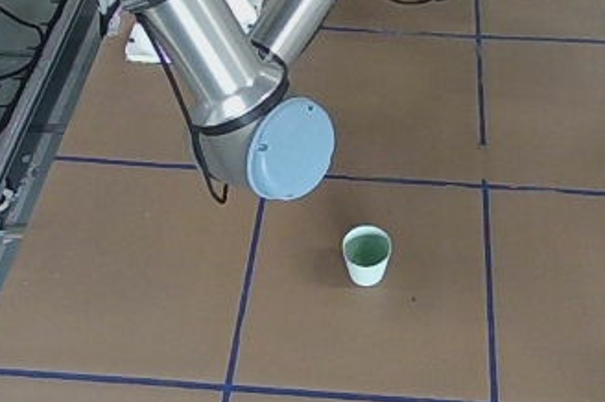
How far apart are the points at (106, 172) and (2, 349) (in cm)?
35.8
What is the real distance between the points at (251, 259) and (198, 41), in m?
0.52
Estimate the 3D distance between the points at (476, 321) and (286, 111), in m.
0.53
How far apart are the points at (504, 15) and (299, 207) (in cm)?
67.6
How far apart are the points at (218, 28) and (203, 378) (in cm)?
56.6
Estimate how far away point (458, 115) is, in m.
1.34
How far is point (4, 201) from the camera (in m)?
2.18
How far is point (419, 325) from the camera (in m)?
1.09
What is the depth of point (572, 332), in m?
1.08
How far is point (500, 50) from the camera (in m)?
1.45
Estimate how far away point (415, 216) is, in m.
1.20
